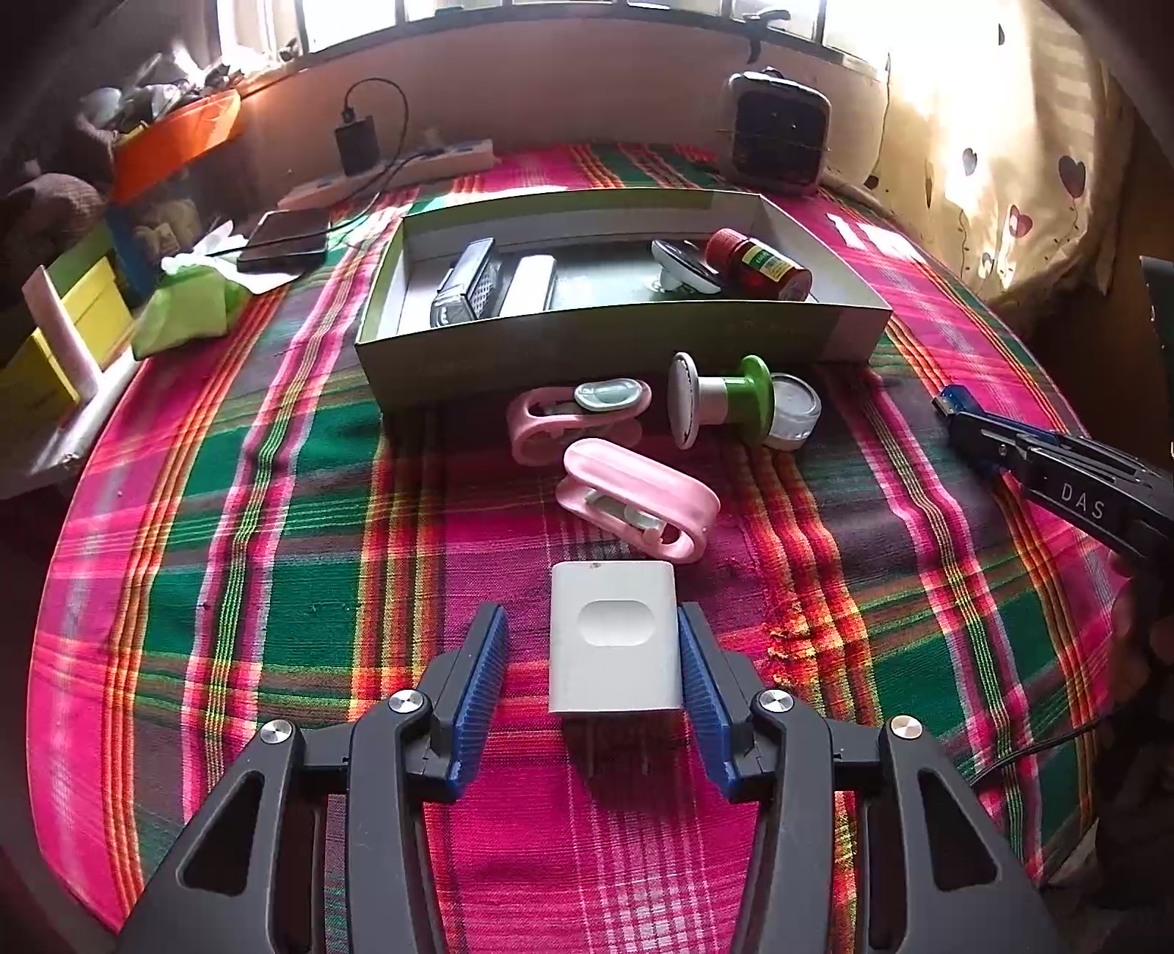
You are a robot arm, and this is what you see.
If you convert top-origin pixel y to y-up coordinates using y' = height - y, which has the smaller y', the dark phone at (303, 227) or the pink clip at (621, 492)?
the pink clip
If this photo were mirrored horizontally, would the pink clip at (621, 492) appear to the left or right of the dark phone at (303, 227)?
left
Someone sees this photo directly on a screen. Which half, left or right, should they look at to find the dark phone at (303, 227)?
left
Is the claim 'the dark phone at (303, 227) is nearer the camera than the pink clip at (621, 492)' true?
no
